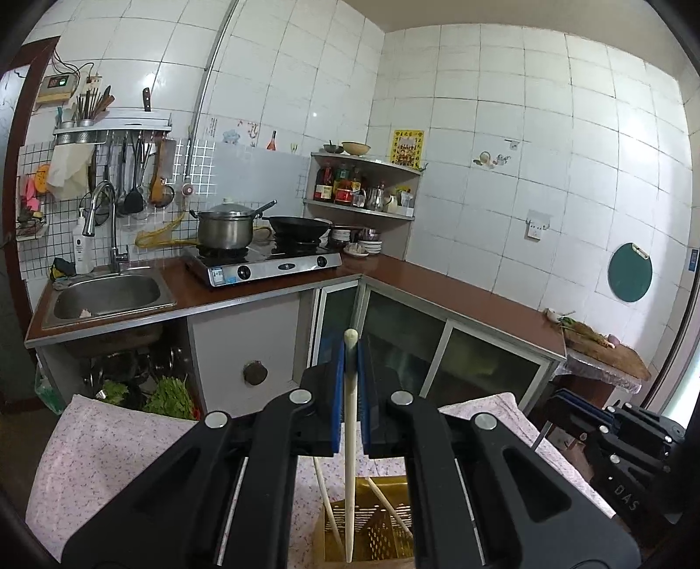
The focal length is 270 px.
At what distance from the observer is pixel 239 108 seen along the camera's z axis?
115.4 cm

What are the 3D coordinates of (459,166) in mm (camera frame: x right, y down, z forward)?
(721, -752, 1572)

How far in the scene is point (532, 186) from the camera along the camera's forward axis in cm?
128.9

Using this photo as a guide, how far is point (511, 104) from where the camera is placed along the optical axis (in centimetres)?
123.6

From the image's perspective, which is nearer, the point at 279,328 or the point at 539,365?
the point at 539,365

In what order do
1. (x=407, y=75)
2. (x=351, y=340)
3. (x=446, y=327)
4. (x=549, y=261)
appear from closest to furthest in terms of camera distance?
(x=351, y=340) → (x=446, y=327) → (x=549, y=261) → (x=407, y=75)

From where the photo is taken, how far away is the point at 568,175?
1.116 meters

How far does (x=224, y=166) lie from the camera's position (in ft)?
4.049

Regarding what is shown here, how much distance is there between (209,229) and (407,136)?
1525mm

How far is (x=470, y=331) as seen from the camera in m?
1.106

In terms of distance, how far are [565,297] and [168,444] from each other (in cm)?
186.0

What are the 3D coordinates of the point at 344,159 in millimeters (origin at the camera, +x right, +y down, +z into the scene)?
(-34, -777, 1621)

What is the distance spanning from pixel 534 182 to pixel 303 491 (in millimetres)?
1776

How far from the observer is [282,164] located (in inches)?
59.87

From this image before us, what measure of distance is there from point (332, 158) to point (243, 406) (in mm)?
1560

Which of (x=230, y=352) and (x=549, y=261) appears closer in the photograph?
(x=230, y=352)

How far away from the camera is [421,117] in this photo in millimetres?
1666
